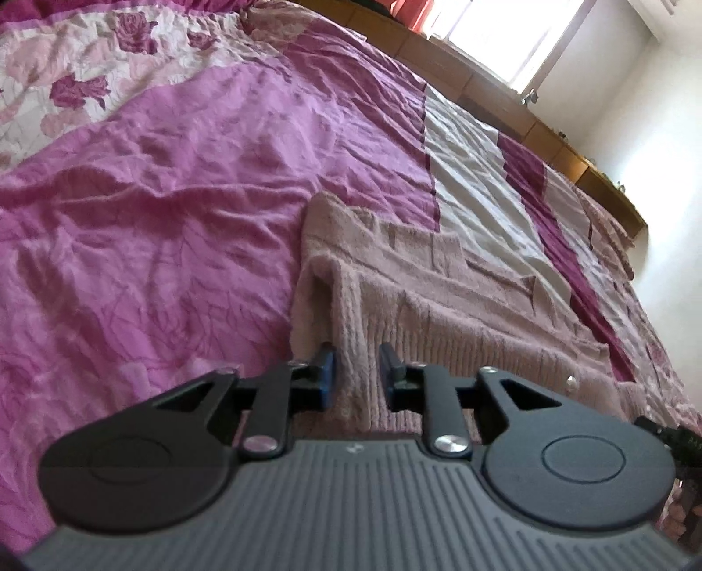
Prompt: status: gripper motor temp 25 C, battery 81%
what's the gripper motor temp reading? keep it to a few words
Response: 25 C

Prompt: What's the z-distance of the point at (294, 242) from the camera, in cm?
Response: 25.3 cm

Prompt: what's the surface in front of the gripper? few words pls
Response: a bed with a patterned bedspread

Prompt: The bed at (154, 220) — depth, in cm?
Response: 20.3 cm

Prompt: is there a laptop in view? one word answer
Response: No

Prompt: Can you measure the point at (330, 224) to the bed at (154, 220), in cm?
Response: 14.0 cm

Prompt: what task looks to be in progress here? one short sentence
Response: A folded pink knit garment is being handled or folded with grippers.

